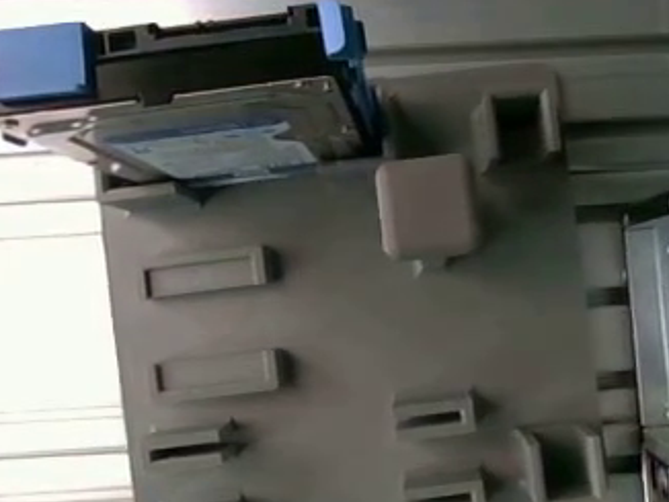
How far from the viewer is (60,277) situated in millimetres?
399

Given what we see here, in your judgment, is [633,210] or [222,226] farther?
[222,226]

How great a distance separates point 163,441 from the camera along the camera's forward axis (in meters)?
0.359

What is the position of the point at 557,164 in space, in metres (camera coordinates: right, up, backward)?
(0.104, 0.040, -0.369)

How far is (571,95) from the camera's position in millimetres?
374

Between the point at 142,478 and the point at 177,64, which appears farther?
the point at 142,478

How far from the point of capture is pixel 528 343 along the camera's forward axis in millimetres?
366

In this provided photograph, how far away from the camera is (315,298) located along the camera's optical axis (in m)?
0.377

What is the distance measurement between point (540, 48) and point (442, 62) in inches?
1.86

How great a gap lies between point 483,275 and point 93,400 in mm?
190

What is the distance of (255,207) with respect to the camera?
0.381 metres

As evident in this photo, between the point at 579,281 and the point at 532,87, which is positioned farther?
the point at 579,281

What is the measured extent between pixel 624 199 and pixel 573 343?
0.072 meters

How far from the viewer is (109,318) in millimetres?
394

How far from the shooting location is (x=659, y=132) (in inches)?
14.50

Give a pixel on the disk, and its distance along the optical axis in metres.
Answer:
(212,138), 0.285 metres

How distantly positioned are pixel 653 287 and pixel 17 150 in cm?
30.3

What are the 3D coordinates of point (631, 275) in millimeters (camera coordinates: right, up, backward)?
(136, -11, -358)

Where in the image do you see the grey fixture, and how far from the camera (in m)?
[347, 378], 0.374 m
